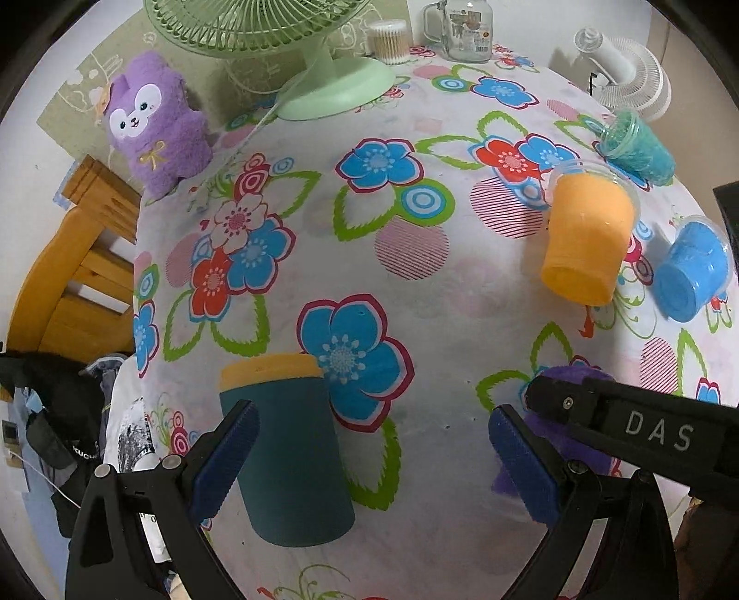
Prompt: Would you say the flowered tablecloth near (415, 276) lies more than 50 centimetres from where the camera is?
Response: Nope

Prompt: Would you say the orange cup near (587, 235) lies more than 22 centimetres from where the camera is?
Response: Nope

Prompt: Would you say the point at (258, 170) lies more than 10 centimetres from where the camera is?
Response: Yep

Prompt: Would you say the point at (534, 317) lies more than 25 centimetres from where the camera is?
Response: Nope

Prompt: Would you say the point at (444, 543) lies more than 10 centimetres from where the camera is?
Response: Yep

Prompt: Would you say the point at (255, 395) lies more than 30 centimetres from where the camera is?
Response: Nope

